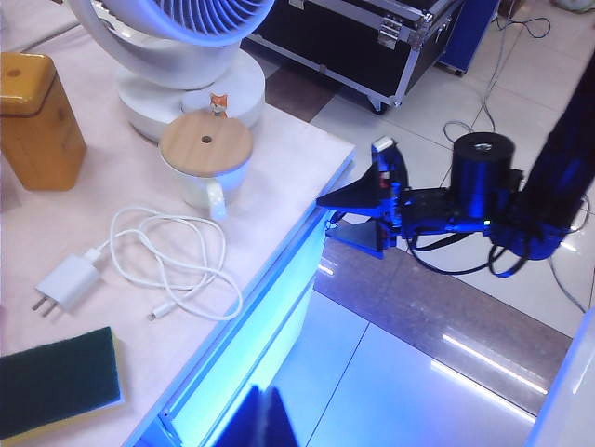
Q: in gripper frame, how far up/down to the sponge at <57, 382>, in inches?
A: down: 8.4
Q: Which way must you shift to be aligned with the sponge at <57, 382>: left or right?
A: left
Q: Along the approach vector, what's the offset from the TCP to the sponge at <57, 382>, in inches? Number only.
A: 7.3
